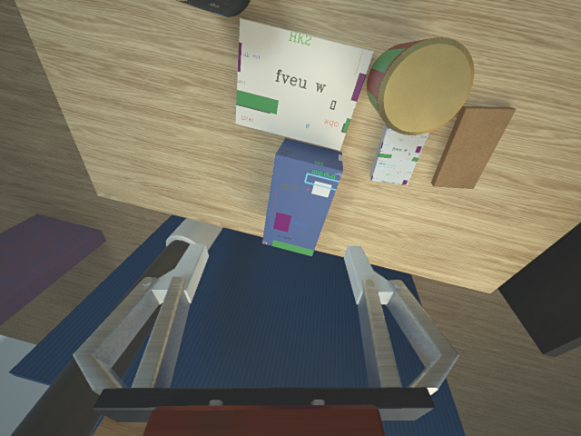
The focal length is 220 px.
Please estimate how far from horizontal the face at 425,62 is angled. 0 degrees
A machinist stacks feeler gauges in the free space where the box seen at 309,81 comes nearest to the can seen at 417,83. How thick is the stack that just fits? 0.005 metres
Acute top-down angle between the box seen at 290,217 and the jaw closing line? 81 degrees
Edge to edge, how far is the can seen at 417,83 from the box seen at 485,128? 0.051 metres
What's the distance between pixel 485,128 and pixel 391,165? 0.114 metres
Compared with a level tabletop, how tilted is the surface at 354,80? 0 degrees
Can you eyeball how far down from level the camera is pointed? 53 degrees
